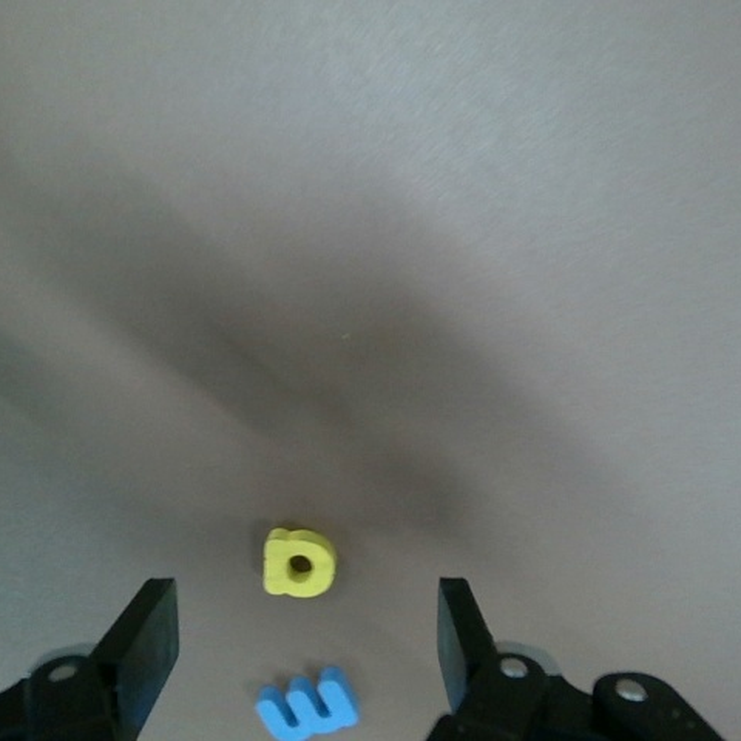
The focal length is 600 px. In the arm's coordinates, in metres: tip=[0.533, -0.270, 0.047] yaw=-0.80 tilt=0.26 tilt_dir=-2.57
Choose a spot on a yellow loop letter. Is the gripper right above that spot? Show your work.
Yellow loop letter: at (300, 562)
Spot straight below the gripper: (322, 502)
Error right in the picture: about -0.009 m
Error up in the picture: about -0.025 m
Picture right, in the arm's axes = (cos(yaw), sin(yaw)) = (cos(-0.80), sin(-0.80)) = (0.697, -0.717)
Picture up, in the arm's axes = (-sin(yaw), cos(yaw)) = (0.717, 0.697)
Move = error right * picture right + error up * picture up = -0.009 * (0.697, -0.717) + (-0.025) * (0.717, 0.697) = (-0.024, -0.011) m
Target = tip + move = (0.533, -0.270) + (-0.024, -0.011) = (0.509, -0.281) m
Length of the move = sqrt((-0.024)^2 + (-0.011)^2) = 0.026 m
Lined up (within 0.02 m)? 0.026 >= 0.02, so no
